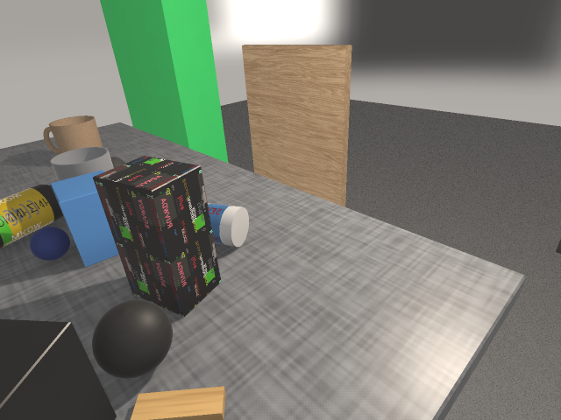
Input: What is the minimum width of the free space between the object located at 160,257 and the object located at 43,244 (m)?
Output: 0.121 meters
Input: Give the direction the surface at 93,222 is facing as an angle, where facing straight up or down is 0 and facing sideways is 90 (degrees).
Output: 90 deg
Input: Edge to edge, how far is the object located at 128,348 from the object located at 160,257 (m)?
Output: 0.023 meters
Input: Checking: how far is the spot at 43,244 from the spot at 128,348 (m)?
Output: 0.228 meters
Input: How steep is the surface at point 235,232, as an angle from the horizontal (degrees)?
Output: 90 deg
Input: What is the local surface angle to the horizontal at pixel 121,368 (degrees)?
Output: 89 deg
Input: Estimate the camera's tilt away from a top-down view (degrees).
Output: 61 deg
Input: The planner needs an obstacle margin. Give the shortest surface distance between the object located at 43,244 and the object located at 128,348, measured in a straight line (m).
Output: 0.173 meters
